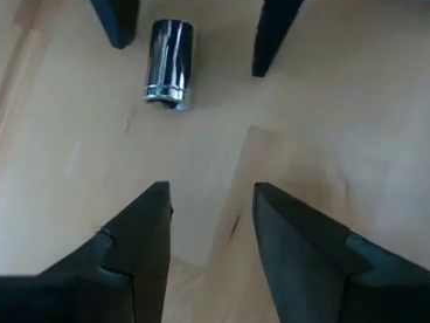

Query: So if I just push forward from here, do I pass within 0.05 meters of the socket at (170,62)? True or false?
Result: True.
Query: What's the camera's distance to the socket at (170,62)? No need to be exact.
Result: 0.13 meters.
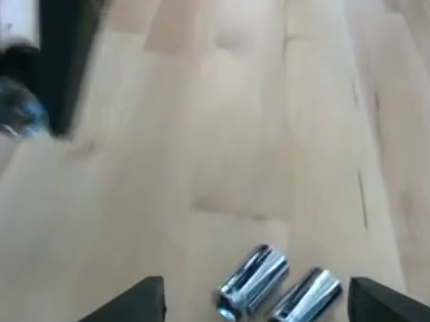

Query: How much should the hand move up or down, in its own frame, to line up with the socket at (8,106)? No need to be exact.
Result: Up by 0.05 meters.
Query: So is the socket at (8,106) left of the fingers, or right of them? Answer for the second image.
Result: Left.
